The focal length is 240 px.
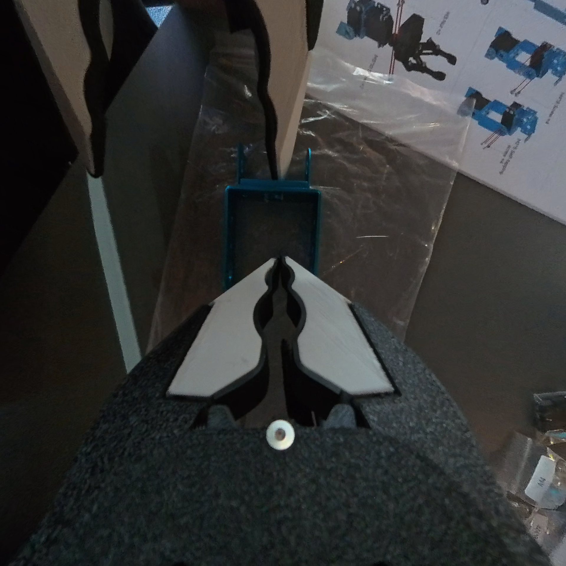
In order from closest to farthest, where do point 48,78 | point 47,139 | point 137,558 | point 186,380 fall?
point 137,558, point 186,380, point 48,78, point 47,139

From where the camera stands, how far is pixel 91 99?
0.10m

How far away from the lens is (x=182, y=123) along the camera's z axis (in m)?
0.16

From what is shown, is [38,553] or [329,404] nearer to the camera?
[38,553]

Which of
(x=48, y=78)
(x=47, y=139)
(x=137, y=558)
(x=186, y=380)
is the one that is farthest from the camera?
(x=47, y=139)

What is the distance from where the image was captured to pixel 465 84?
0.16 meters

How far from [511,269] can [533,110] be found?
107mm

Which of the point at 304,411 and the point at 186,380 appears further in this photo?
the point at 304,411

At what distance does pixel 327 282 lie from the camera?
0.17 m

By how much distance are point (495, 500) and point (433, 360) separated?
0.14 m

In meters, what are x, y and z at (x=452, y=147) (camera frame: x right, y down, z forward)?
(0.115, -0.091, 0.160)

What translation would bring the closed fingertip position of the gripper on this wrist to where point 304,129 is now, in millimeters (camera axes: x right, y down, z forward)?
(15, -88, 7)

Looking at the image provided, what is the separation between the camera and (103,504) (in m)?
0.04

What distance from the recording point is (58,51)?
0.09 meters

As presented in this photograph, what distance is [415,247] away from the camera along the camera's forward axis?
165 mm

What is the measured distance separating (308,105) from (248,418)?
220 mm

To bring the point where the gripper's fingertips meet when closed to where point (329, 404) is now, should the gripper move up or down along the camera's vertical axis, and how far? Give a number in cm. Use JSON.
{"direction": "down", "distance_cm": 5.0}

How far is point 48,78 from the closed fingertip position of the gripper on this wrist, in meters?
0.13

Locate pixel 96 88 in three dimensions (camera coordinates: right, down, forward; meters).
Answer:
(-0.083, -0.086, 0.105)

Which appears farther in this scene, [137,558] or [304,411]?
[304,411]

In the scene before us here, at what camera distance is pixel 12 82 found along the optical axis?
5.21 inches

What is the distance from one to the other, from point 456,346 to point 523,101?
17.1 cm

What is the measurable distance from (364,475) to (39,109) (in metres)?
0.24

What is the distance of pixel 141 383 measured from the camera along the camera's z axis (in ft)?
0.22

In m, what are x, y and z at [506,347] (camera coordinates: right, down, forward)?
(0.161, 0.046, 0.171)

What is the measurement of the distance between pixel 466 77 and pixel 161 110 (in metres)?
0.20

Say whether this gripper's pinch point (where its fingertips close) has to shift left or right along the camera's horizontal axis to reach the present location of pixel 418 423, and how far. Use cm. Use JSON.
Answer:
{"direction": "right", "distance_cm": 3.3}
